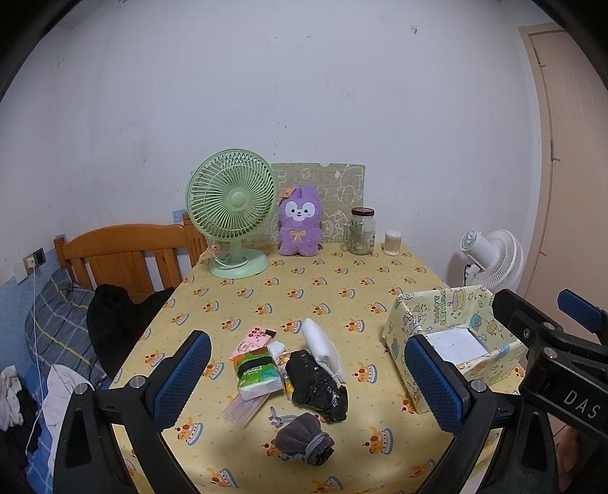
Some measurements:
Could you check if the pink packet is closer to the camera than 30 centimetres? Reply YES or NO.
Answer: NO.
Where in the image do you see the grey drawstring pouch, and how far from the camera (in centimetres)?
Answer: <304, 441>, 19.3 centimetres
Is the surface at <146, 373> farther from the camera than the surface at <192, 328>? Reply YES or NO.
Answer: NO.
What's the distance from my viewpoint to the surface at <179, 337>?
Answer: 38.1 centimetres.
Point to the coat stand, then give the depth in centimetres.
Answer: Not in view.
